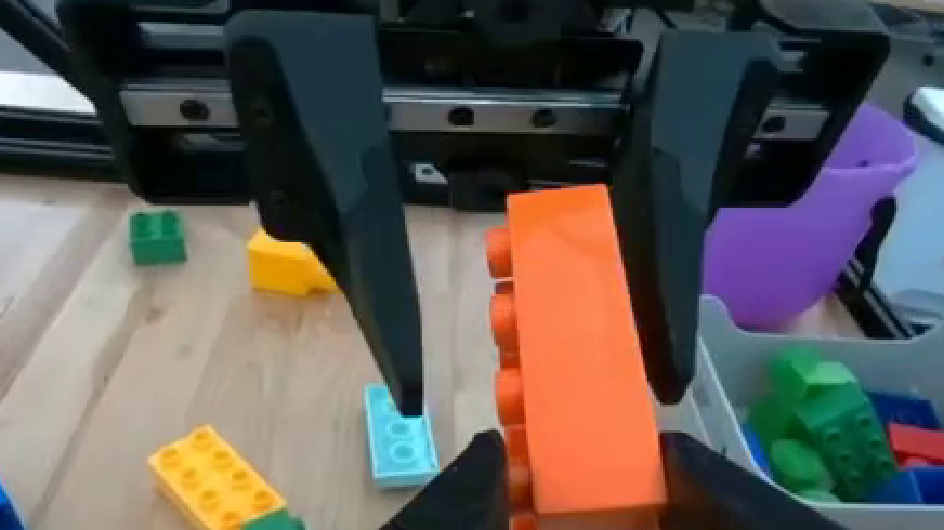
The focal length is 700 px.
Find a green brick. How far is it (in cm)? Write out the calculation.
Pixel: (154, 228)
Opposite edges: (130, 240), (181, 235)
Size in the image = √((181 − 130)² + (240 − 235)²) = 51 px
Actual size ≈ 3.1 cm
Depth = focal length × actual size ÷ size in the image = 700 × 3.1 ÷ 51 = 42.5 cm
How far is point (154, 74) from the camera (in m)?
0.153
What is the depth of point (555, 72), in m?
0.168
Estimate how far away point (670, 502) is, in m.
0.094
